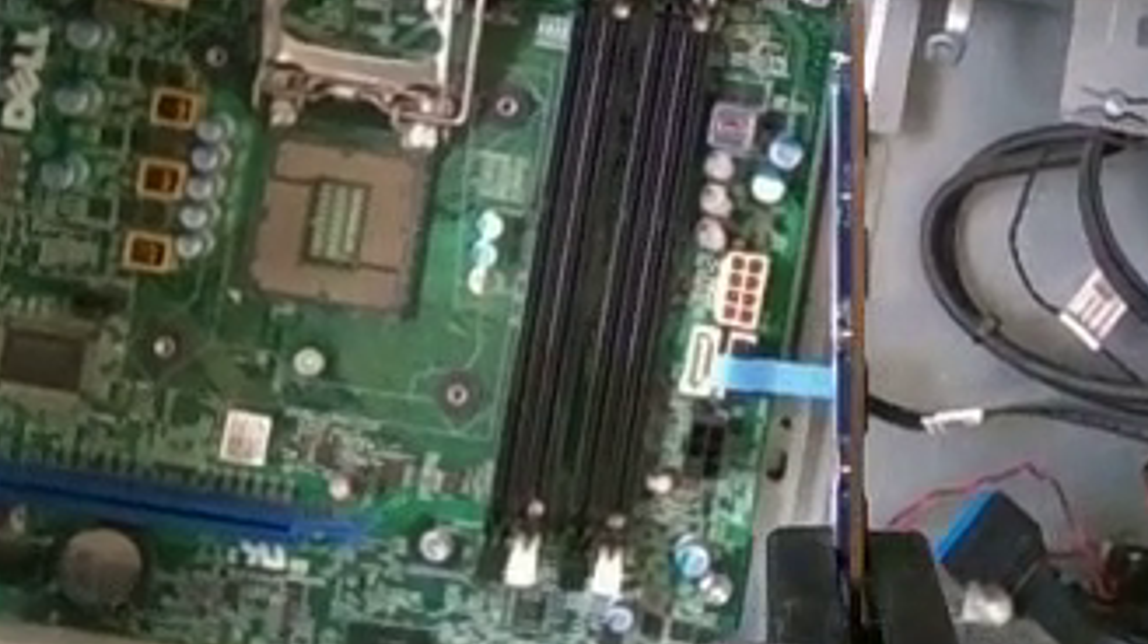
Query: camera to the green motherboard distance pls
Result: around 35 centimeters
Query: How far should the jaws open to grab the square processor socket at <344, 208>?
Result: around 4 centimeters
